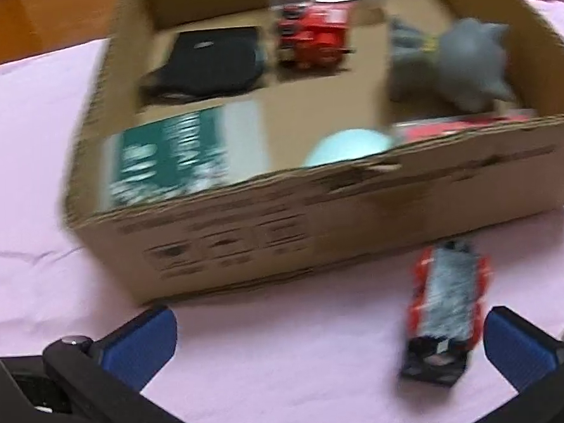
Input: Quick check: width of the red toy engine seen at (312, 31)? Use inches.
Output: It measures about 1.7 in.
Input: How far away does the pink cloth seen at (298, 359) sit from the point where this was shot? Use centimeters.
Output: It's roughly 20.9 cm from the lens.
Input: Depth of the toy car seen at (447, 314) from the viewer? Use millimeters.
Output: Maybe 175 mm.
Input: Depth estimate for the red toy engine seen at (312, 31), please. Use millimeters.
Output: I'd estimate 298 mm.
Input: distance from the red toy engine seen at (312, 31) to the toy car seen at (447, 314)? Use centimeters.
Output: Straight line: 20.5 cm.
